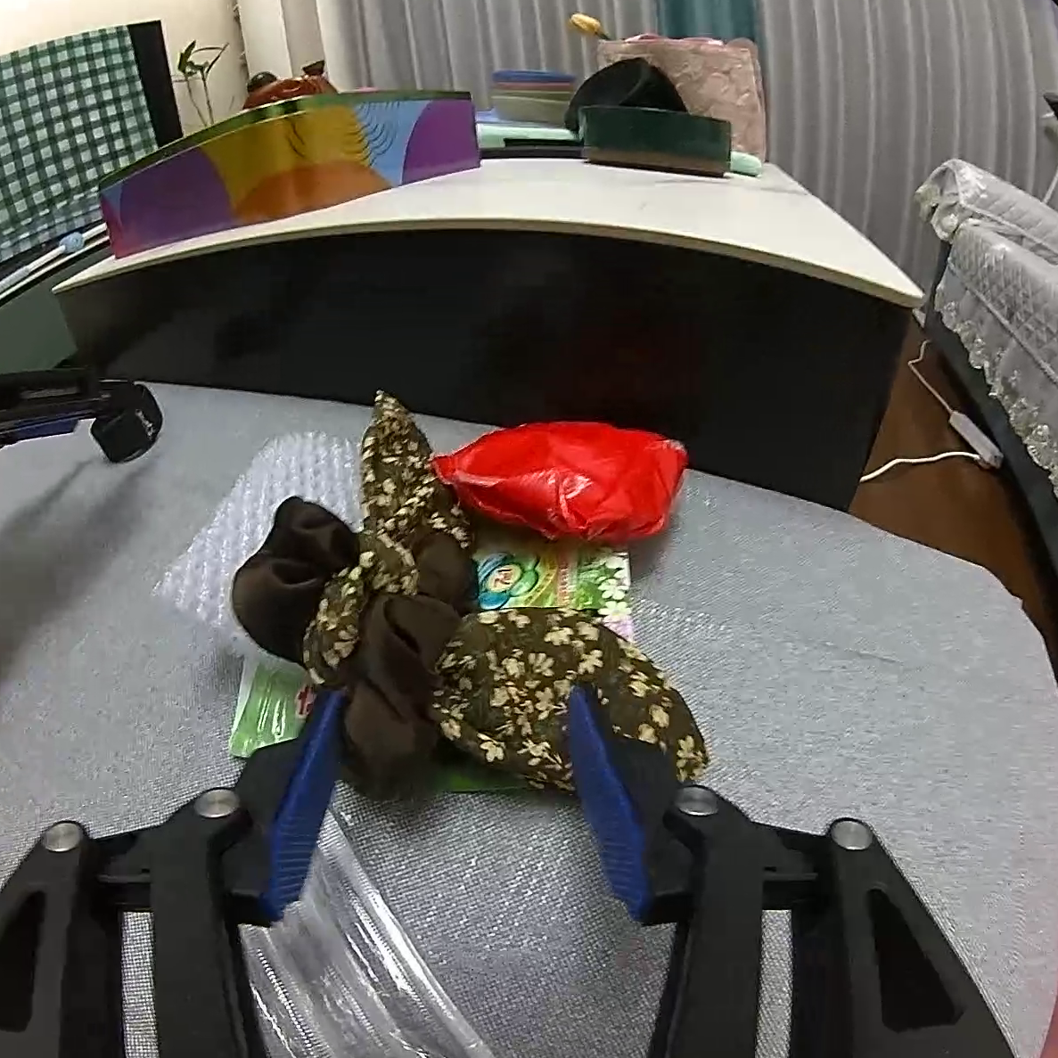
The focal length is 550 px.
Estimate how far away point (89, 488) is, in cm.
27.2
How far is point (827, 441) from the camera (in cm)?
17.7
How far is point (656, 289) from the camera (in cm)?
17.2
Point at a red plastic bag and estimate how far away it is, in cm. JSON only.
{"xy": [591, 481], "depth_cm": 16.4}
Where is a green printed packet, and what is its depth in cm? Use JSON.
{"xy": [522, 570], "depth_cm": 17.1}
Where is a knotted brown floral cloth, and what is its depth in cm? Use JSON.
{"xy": [373, 606], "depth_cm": 12.1}
